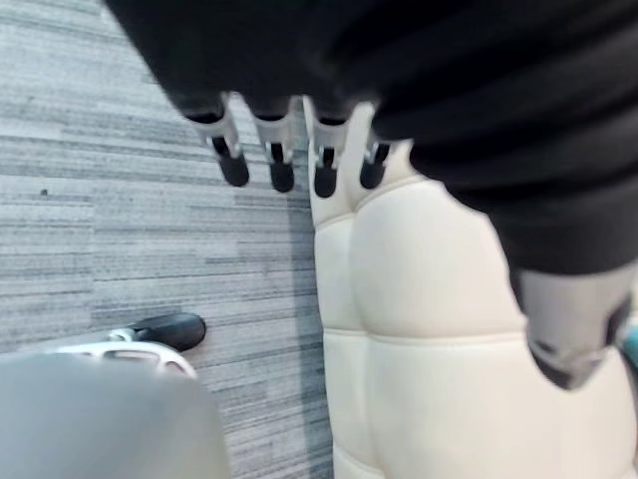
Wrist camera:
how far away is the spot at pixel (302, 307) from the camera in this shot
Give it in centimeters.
64.5 cm
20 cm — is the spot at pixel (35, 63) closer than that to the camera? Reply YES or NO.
NO
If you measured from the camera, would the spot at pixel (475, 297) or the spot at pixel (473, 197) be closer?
the spot at pixel (473, 197)
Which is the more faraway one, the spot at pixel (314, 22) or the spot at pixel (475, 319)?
the spot at pixel (475, 319)
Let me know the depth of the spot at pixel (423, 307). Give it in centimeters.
32.8 cm
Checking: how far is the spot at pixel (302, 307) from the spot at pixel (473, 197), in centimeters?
57.8 cm
